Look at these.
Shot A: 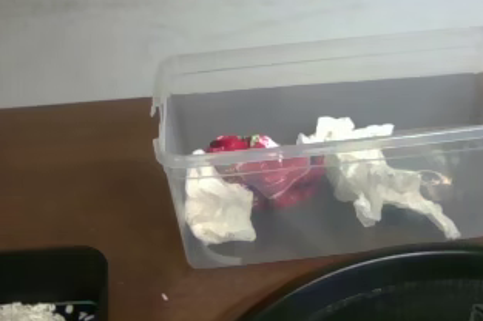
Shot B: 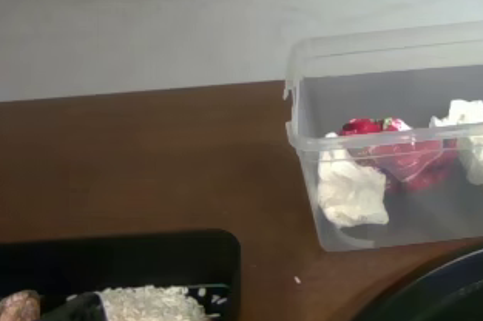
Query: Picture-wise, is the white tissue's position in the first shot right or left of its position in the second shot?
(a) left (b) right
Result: a
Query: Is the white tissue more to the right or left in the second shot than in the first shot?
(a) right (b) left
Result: a
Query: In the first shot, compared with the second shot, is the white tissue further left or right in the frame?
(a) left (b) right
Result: a
